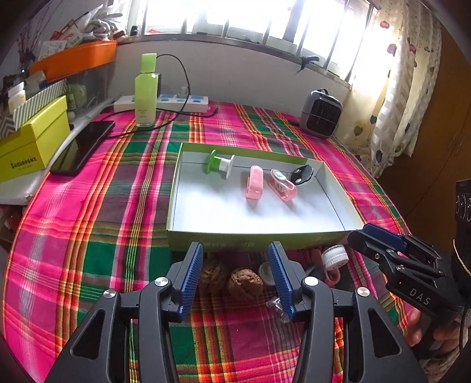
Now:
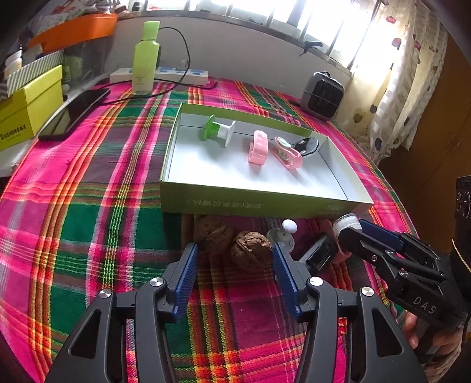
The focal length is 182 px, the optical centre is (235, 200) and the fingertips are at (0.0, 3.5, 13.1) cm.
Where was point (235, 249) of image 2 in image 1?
[230, 283]
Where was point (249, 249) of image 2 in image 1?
[239, 284]
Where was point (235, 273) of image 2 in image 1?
[232, 301]
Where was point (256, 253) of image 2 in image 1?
[245, 287]
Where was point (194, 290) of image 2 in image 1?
[198, 314]
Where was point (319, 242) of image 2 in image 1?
[309, 269]
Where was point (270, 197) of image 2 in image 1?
[262, 237]
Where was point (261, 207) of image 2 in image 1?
[254, 245]
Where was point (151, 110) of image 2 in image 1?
[155, 146]
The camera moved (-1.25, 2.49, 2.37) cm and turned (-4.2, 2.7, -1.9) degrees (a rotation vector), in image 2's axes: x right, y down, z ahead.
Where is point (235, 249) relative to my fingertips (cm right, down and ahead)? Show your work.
In image 1: (230, 283)
Lens distortion: too large to triangulate
Depth by eye ≈ 12.0 cm
Right of the camera = (x - centre x) × depth / focal length = (235 - 235) × 12.0 / 182 = 0.0 cm
Down from the camera = (y - centre y) × depth / focal length = (249 - 200) × 12.0 / 182 = 3.2 cm
Offset = (right, down, depth) - fingertips = (0.0, 3.2, 12.0) - (0.0, 3.5, 13.1) = (0.0, -0.3, -1.1) cm
Between the fingers? yes
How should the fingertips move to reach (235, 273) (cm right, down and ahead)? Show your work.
In image 1: (232, 301)
Lens distortion: too large to triangulate
Depth by eye ≈ 12.9 cm
Right of the camera ≈ 0.0 cm
Down from the camera ≈ 5.5 cm
Offset = (right, down, depth) - fingertips = (0.0, 5.5, 12.9) - (0.0, 3.5, 13.1) = (0.0, 2.0, -0.2) cm
Between the fingers? no
